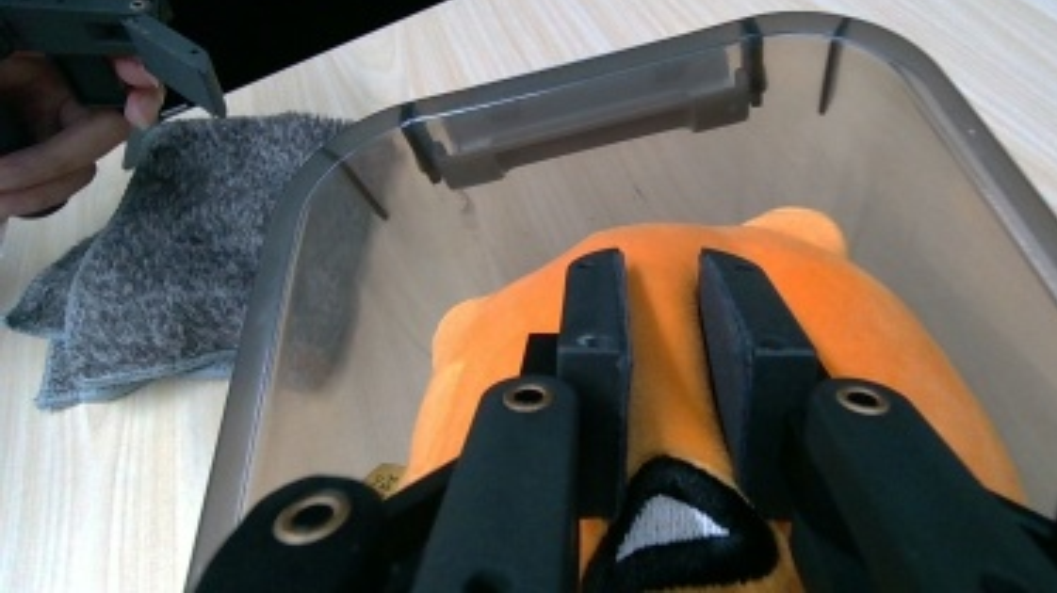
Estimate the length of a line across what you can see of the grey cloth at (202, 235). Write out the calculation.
Physical size ~ 17.5 cm
Edges: (69, 404), (299, 114)
Size in the image = sqrt((299 - 69)**2 + (404 - 114)**2) = 370 px
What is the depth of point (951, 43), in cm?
32.2
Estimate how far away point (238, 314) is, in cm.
26.9
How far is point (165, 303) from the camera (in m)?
0.266
